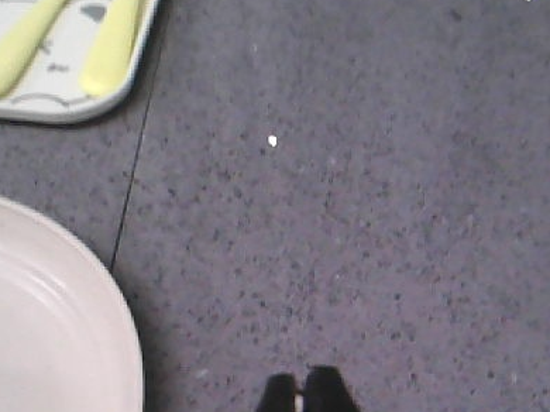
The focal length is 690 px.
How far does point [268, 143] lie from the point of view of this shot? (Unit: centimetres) 34.3 centimeters.
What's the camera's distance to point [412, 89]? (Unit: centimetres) 37.3 centimeters.
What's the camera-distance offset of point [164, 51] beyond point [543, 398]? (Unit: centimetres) 11.8 centimeters.
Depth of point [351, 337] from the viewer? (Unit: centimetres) 27.7 centimeters.
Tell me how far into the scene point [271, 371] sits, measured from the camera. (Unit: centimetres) 26.6 centimeters.
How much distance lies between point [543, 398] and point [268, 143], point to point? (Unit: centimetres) 17.0 centimeters.
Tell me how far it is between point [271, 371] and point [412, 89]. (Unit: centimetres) 18.2 centimeters.
